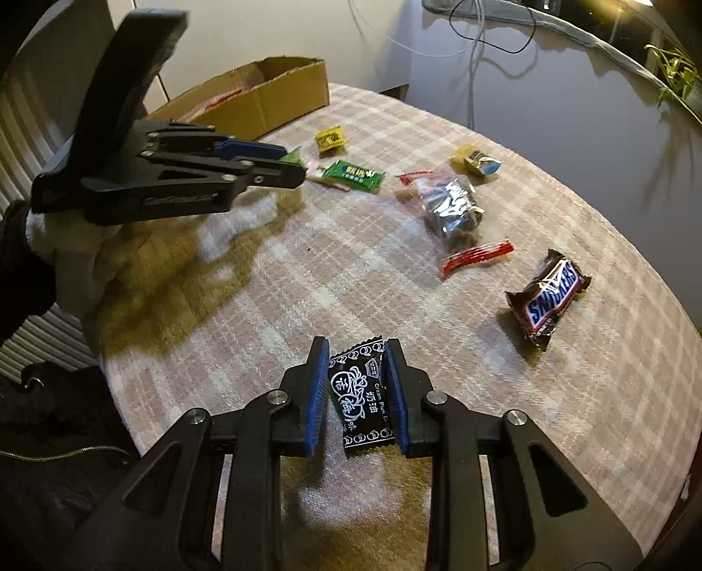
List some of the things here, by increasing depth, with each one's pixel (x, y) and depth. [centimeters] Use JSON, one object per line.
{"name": "clear plastic snack packet", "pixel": [467, 235], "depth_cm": 15.2}
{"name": "yellow candy packet", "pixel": [467, 159], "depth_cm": 19.2}
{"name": "green candy packet", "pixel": [359, 178], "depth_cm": 20.0}
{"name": "yellow candy packet", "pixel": [327, 140], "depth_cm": 23.1}
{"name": "brown cardboard box", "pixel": [278, 91], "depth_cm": 23.2}

